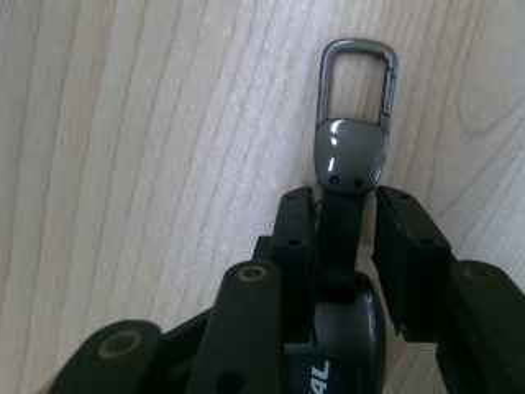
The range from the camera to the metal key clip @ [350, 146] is 8.6 cm.
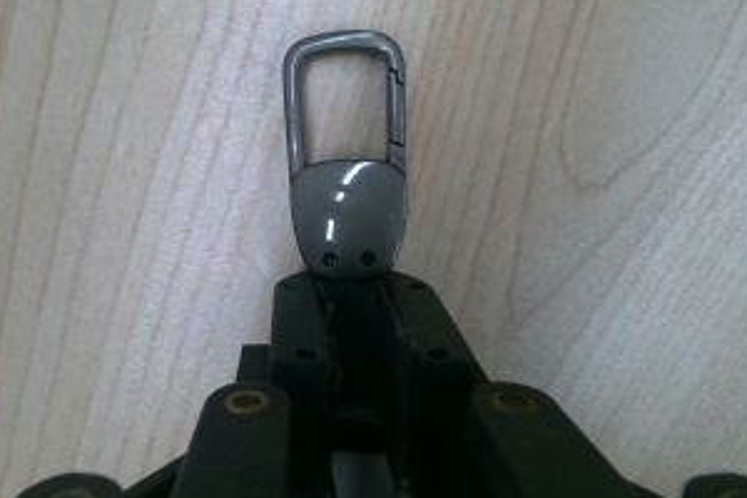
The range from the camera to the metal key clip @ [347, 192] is 8.3 cm.
